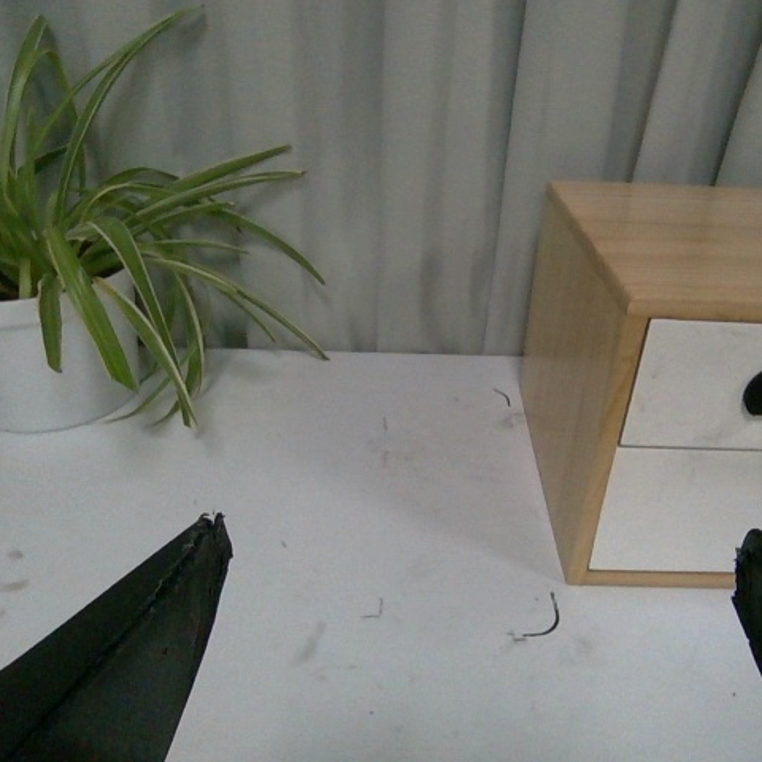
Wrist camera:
the drawer located at <696, 369> horizontal offset from tool tip ... Right: 140 millimeters.
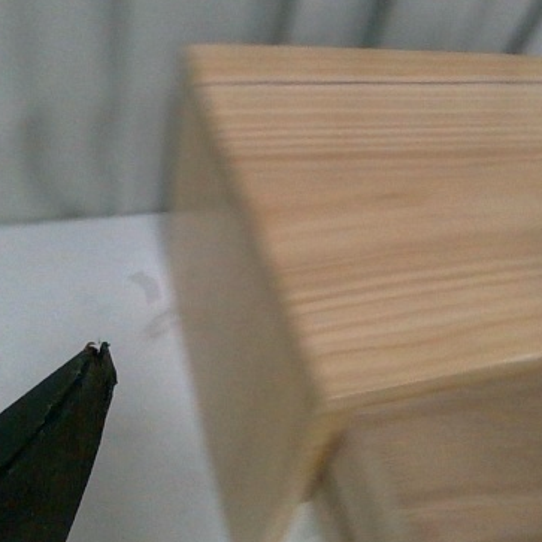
the drawer located at <471, 480> horizontal offset from tool tip ... Right: 83 millimeters.
